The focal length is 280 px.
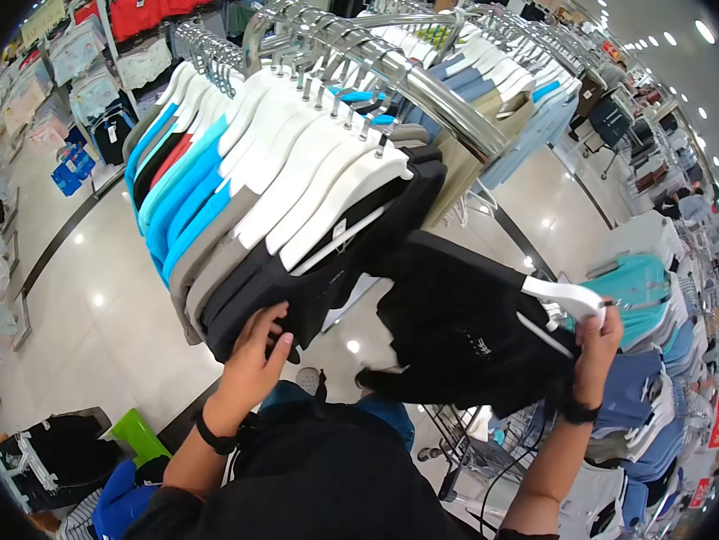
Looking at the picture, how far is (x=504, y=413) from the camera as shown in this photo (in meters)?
0.56

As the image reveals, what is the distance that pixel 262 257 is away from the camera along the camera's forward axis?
10.51 inches

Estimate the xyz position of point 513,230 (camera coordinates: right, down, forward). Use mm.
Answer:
(1168, -296, 1848)

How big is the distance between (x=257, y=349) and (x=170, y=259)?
0.500 feet

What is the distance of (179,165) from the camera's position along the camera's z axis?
0.871 ft

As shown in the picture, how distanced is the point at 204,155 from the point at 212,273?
144mm

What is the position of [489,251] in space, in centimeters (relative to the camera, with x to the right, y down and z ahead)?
(91.1, -12.7, 178.0)

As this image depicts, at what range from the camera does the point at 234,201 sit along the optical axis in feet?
0.89

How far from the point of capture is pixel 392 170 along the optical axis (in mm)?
260

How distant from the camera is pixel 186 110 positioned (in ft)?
1.23

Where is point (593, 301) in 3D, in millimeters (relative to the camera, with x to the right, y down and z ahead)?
(264, 37, 226)

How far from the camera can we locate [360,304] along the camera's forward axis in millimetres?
1480

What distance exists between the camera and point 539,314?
0.34m

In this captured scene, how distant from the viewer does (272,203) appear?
270mm
